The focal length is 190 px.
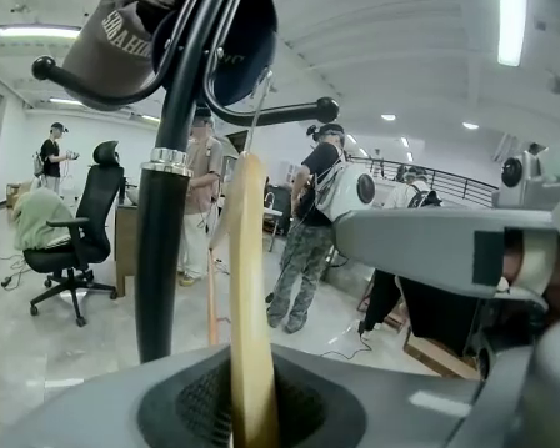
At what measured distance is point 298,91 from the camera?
2947mm

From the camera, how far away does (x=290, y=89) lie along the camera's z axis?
2.920 metres

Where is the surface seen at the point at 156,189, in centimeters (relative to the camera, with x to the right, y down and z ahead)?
(-11.2, -3.6, 15.3)

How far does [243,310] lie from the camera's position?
0.081 meters

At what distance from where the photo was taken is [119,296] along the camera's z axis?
3.661ft

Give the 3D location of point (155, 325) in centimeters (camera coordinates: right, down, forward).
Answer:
(-14.7, 12.0, 17.4)

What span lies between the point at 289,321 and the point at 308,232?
2.536 feet

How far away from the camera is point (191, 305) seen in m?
1.368

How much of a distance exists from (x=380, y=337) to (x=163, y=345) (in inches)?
89.18

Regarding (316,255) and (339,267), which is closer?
(316,255)

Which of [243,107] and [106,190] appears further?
[243,107]

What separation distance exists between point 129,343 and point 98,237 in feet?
2.481

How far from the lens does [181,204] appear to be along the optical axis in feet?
0.570

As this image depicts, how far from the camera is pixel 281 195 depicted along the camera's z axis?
372.7 cm

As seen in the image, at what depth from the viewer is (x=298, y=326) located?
1.453 meters

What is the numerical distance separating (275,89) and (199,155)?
2.324 metres

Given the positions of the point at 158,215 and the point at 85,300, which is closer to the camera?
the point at 158,215

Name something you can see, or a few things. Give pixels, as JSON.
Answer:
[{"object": "rolling office chair", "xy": [80, 232]}]
